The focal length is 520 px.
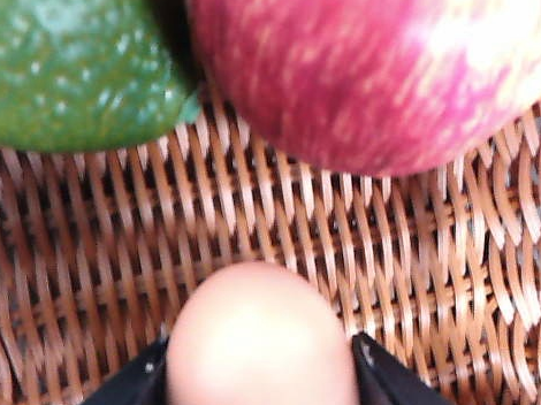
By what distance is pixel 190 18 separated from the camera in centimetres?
10.5

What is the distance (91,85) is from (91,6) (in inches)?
0.52

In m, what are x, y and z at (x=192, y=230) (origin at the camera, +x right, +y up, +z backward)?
(-0.020, -0.007, -0.137)

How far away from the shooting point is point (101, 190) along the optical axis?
0.442ft

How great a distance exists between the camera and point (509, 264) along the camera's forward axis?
0.137 m

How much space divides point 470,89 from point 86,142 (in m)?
0.069

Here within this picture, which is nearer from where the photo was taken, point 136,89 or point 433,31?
point 433,31

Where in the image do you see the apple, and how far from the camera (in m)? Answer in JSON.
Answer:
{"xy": [390, 54], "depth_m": 0.070}

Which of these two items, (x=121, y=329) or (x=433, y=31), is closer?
(x=433, y=31)

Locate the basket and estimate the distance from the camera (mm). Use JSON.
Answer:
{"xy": [459, 295], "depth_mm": 144}

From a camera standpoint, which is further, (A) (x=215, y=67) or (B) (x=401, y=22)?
(A) (x=215, y=67)

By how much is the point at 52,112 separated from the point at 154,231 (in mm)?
50

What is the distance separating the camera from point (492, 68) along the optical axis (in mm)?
73

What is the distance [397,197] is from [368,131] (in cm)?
6.3

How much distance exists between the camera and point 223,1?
0.079 m

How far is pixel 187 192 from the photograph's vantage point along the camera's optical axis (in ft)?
0.444

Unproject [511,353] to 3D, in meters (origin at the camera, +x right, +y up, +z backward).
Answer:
(0.066, -0.042, -0.143)

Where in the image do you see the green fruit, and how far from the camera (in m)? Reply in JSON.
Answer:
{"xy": [22, 43], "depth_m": 0.085}

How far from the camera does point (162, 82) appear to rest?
0.101 meters

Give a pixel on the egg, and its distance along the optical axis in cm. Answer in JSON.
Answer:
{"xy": [264, 383], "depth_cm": 10.0}

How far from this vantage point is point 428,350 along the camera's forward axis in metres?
0.145
